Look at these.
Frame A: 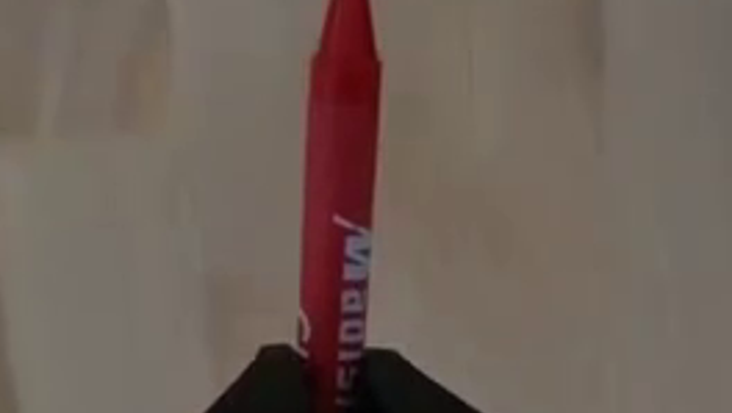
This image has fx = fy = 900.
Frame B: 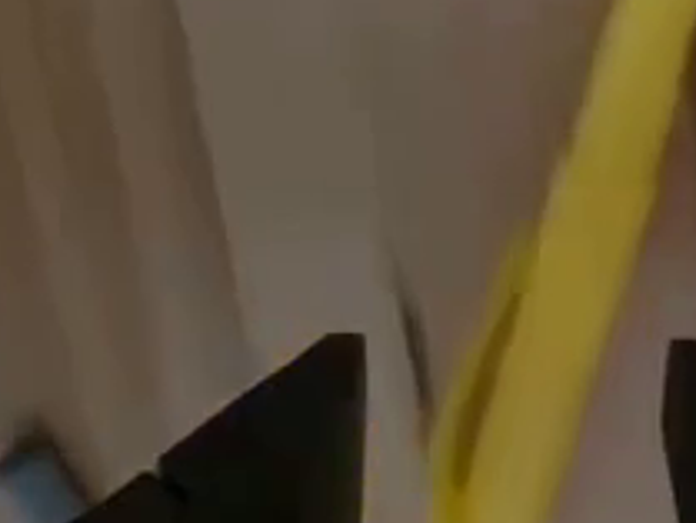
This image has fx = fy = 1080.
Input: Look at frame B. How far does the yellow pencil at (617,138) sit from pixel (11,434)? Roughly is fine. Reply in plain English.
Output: Roughly 93 mm in a straight line.
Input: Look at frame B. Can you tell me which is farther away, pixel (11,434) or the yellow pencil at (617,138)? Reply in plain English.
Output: Probably pixel (11,434).
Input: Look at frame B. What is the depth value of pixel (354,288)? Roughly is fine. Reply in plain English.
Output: Roughly 139 mm from the viewpoint.
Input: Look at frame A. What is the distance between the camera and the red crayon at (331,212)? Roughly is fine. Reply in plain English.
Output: 103 mm, roughly.
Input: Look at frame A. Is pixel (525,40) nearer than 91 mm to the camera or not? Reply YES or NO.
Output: NO.
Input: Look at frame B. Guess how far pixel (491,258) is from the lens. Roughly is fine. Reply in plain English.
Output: 135 mm or so.
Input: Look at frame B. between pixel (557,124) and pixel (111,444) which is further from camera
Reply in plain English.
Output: I think pixel (111,444).
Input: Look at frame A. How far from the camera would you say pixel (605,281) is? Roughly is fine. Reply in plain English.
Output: Somewhere near 215 mm.
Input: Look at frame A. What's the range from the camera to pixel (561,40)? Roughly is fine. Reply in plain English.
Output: Depth: 208 mm.
